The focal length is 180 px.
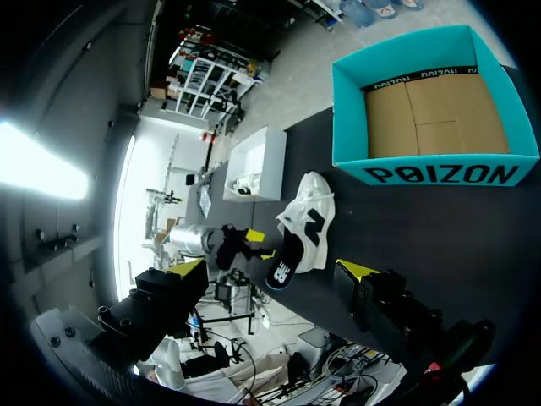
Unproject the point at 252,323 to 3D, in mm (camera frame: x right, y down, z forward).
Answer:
(-271, 1699, 2021)

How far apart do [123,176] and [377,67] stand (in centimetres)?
523.2

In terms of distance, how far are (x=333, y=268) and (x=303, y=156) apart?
38.5 centimetres

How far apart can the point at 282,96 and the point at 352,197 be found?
2421 mm

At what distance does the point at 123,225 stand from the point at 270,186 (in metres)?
4.86

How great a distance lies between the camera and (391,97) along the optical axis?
33.4 centimetres

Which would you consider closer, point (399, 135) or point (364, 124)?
point (399, 135)

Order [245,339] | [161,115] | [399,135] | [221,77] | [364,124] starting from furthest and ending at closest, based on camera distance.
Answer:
[161,115] → [221,77] → [245,339] → [364,124] → [399,135]

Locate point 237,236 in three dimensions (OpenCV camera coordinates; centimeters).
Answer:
(-9.2, 9.9, 47.0)

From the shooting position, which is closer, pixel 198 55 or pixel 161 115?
pixel 198 55

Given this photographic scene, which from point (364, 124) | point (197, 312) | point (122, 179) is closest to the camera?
point (364, 124)

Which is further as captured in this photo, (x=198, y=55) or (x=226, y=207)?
(x=198, y=55)

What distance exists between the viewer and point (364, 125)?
1.284ft

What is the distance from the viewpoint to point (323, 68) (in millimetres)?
1672

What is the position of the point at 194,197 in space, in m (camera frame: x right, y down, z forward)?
(-1.024, -0.028, 2.225)

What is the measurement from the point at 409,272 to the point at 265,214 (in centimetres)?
59.1

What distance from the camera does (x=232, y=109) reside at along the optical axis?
12.422ft

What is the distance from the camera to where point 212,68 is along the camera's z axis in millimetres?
2548

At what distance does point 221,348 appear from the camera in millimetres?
1874

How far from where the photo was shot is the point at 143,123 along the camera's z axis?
12.544 ft

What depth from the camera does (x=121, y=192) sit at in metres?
3.41

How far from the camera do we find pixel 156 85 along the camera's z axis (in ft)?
10.50

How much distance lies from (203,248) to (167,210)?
446.2 cm
